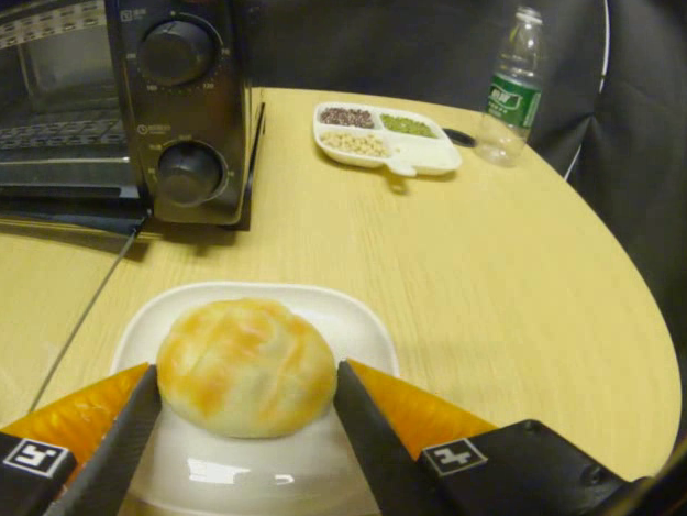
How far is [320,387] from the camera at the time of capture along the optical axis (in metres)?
0.14

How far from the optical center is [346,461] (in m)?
0.15

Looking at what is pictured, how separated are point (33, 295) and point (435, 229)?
12.81 inches

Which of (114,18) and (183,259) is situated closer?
(114,18)

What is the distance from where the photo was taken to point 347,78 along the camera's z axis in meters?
0.56

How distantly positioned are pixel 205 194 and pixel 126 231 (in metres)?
0.07

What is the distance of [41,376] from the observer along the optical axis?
0.444ft

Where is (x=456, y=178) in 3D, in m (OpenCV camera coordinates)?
(0.134, -0.097, 0.378)

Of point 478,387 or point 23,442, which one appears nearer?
point 23,442

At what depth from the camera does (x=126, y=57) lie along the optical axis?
128mm

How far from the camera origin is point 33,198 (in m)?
0.20

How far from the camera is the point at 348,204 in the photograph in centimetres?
31.0

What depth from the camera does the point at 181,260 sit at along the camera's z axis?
22.9 cm

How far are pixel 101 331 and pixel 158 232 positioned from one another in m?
0.10

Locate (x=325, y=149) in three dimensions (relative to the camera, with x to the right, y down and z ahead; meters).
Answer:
(-0.014, -0.126, 0.347)

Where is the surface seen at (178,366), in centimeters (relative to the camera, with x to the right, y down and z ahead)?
(-6.3, 5.2, 12.4)

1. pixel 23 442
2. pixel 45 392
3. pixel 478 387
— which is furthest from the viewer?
pixel 478 387

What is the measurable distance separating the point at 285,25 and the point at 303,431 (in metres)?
0.63

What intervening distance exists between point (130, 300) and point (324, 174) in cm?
22.7

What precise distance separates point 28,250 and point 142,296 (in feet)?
0.39

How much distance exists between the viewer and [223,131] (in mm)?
176

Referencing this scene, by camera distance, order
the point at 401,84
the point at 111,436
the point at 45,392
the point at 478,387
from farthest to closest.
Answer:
the point at 401,84
the point at 478,387
the point at 45,392
the point at 111,436
